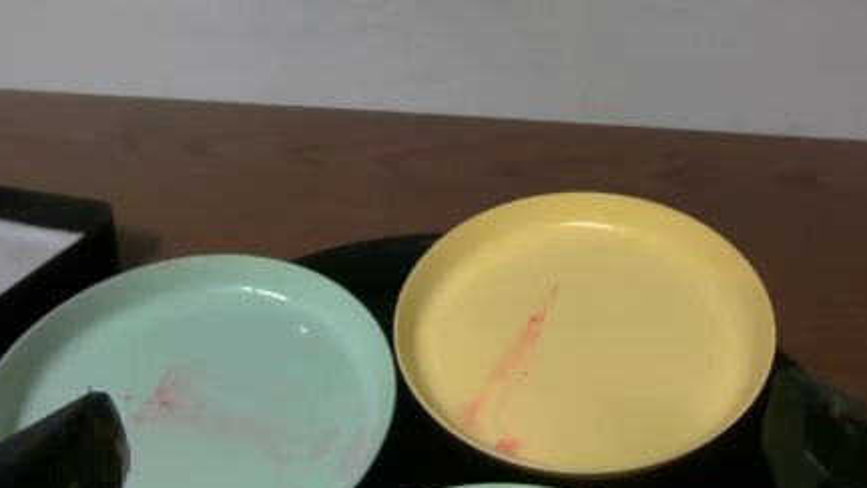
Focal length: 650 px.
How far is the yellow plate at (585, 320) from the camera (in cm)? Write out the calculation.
Real span: about 17.8 cm
Edge pixels: (396, 334), (773, 334)
Apparent span = 773 - 396 = 377 px
Depth = focal length * real span / apparent span = 650 * 17.8 / 377 = 30.7 cm
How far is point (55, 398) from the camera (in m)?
0.307
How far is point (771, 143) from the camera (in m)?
0.576
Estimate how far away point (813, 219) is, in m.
0.466
